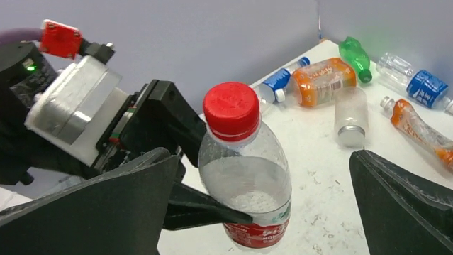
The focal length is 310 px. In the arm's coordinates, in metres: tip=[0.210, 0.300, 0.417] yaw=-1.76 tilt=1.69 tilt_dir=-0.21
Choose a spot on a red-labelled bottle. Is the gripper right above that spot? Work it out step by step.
Red-labelled bottle: pixel (244, 166)
Where the gripper would land: below the image
Offset right in the image ≈ -0.019 m
Offset up in the image ≈ 0.026 m
Image right, in the arm's axes = (cos(yaw), sin(yaw)) = (cos(-1.76), sin(-1.76)) = (-0.188, -0.982)
Image up, in the arm's axes = (-sin(yaw), cos(yaw)) = (0.982, -0.188)
Move = offset right · image right + offset up · image up = -0.019 · (-0.188, -0.982) + 0.026 · (0.982, -0.188) = (0.029, 0.014) m
Goal = tip + move = (0.210, 0.300) + (0.029, 0.014) = (0.239, 0.314) m
Distance to move = √(0.029² + 0.014²) = 0.032 m
Lined up (within 0.02 m)? 0.032 ≥ 0.02, so no
